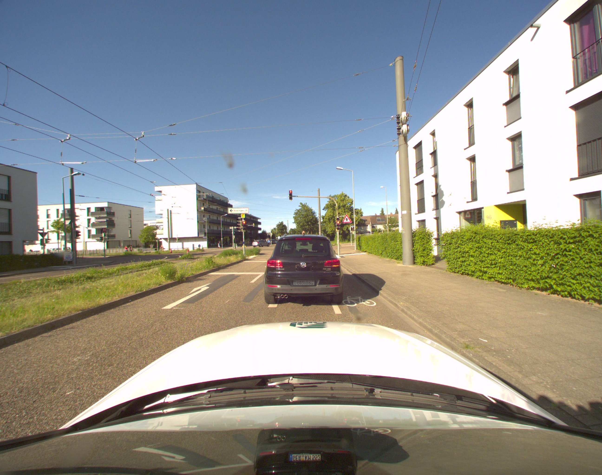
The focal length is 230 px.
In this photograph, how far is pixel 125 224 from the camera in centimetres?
6469

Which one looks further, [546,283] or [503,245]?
[503,245]

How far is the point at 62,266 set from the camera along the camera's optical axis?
20409mm

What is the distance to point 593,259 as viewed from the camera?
4125mm

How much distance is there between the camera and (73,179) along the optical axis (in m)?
24.2

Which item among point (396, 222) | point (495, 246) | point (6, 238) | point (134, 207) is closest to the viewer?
point (495, 246)

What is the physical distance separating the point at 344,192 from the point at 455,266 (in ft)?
146

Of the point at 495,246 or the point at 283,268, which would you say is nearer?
the point at 283,268

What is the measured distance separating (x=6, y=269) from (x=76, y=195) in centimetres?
1072

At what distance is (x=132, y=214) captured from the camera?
67221mm

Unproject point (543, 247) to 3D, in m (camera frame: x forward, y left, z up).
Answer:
(4.91, -5.19, -0.25)

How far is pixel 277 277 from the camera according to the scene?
15.7ft

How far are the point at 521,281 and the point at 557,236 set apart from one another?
1.57 metres

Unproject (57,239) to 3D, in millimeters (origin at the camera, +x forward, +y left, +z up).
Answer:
(59835, 65731, -916)

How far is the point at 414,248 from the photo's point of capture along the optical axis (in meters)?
10.7

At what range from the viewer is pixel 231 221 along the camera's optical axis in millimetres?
79900

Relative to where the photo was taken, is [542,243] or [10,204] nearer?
[542,243]

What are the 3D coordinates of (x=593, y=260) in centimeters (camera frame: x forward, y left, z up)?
(414, -529, -44)

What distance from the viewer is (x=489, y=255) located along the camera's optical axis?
6522 mm

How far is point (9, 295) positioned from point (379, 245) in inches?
668

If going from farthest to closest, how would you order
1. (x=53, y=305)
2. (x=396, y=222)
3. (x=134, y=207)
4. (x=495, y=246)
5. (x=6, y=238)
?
1. (x=134, y=207)
2. (x=396, y=222)
3. (x=6, y=238)
4. (x=495, y=246)
5. (x=53, y=305)

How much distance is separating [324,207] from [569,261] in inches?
1924

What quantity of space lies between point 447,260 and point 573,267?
13.3 ft
